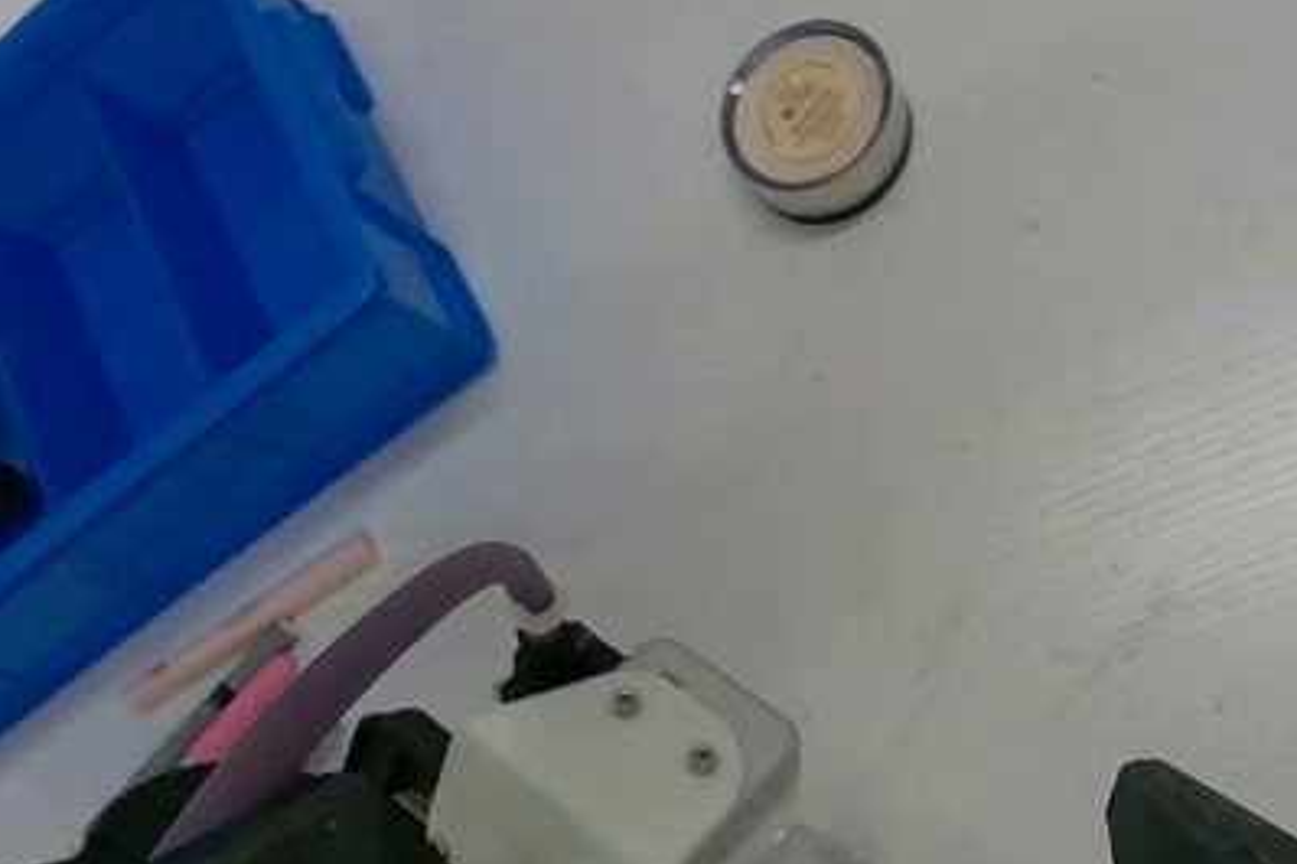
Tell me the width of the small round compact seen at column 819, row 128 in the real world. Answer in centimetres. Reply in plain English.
Close to 6.1 cm.
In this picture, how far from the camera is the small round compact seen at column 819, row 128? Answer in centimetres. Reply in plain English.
Somewhere near 43.0 cm.
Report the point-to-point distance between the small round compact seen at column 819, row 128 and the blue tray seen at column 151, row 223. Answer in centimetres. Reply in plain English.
Best guess: 27.1 cm.
